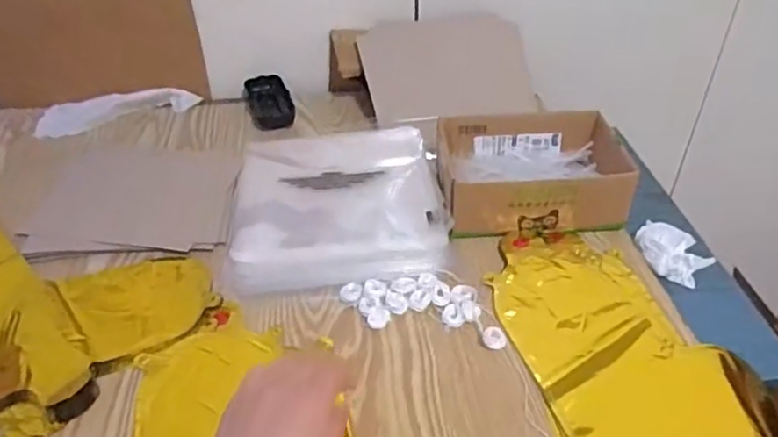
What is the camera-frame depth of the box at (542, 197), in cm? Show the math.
Edges: (438, 178), (636, 167)
Actual size parallel to the image plane ≈ 21.2 cm
Size in pixels = √((636 − 438)² + (178 − 167)²) = 198 px
Focal length ≈ 620 px
Depth = focal length × actual size ÷ size in pixels = 620 × 21.2 ÷ 198 = 66.4 cm
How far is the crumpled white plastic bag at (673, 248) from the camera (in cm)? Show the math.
Edges: (634, 236), (695, 285)
Actual size parallel to the image plane ≈ 7.9 cm
Size in pixels = √((695 − 634)² + (285 − 236)²) = 78 px
Depth = focal length × actual size ÷ size in pixels = 620 × 7.9 ÷ 78 = 62.8 cm
